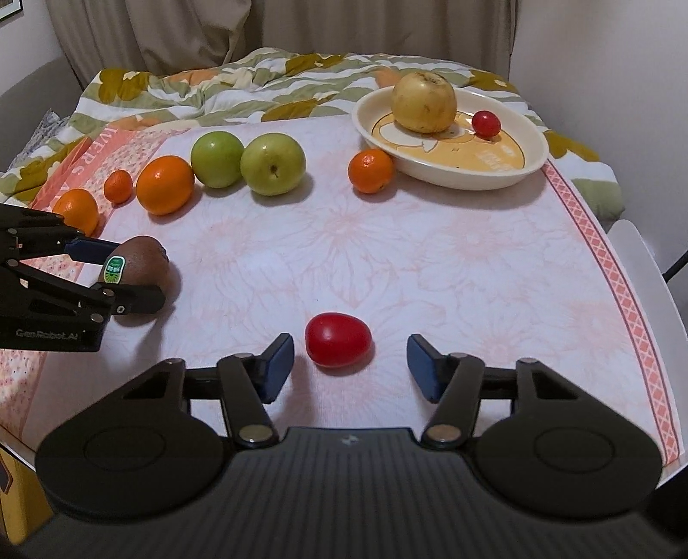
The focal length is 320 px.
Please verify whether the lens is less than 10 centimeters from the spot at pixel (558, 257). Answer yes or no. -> no
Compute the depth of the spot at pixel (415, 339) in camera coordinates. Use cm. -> 13.1 centimeters or so.
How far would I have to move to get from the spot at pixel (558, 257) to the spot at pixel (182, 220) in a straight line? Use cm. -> It's about 31.5 centimeters.
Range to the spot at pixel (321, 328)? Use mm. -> Maybe 163 millimeters.
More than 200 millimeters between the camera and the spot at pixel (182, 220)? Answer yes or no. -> yes
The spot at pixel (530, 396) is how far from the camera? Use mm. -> The depth is 65 millimeters.
